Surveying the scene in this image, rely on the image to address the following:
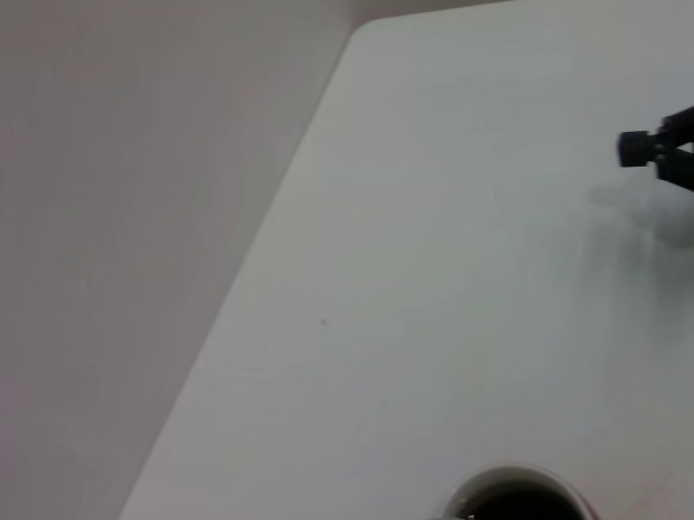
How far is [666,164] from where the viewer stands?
1.398 ft

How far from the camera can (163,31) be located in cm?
51.4

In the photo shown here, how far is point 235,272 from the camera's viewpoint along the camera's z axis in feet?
2.042

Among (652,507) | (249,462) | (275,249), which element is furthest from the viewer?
(275,249)

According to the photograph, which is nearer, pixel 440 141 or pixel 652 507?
pixel 652 507

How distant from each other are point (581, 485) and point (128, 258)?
1.117ft

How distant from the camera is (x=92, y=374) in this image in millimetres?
480

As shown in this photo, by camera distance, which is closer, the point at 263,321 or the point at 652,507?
the point at 652,507

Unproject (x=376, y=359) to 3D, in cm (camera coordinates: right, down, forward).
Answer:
(2.2, 7.5, 51.5)

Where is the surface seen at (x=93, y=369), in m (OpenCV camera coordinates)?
(-0.178, 0.077, 0.480)

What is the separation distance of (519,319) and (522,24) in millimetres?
335

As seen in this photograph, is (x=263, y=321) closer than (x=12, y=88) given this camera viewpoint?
No

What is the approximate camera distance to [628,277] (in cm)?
47.9

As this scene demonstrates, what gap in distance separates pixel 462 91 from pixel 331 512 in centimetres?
40.2

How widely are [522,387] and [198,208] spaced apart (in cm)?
29.4

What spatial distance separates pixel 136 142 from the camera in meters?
0.494

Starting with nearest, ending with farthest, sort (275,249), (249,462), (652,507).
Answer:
(652,507), (249,462), (275,249)

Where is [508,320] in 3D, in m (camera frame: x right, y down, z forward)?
(0.117, 0.044, 0.493)

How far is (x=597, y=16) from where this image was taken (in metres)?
0.644

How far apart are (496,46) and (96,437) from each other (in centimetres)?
50.1

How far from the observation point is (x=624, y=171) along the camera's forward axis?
0.532 meters

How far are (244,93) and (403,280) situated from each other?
22.4cm

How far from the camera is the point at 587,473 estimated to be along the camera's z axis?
0.415 metres
